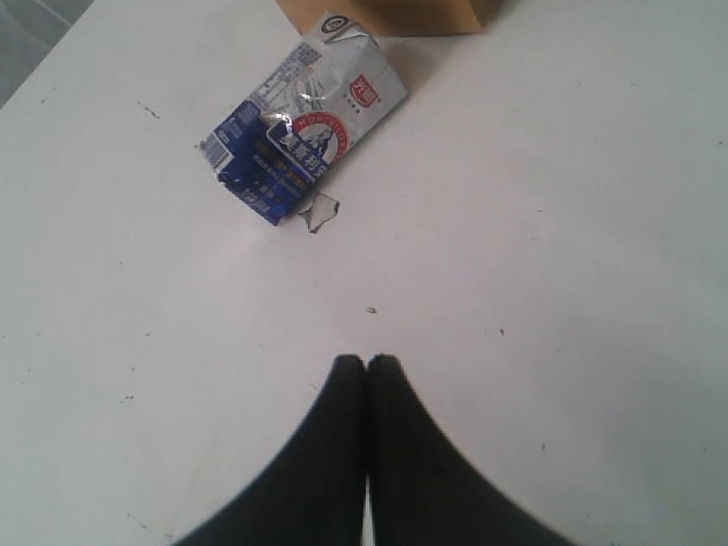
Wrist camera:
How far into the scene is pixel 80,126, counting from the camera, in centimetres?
46.9 centimetres

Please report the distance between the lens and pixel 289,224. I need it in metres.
0.294 metres

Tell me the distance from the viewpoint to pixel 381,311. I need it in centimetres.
24.1 centimetres

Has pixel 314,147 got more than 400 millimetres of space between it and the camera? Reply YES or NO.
NO

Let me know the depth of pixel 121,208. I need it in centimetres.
38.0 centimetres

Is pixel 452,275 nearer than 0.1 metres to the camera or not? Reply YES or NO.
NO

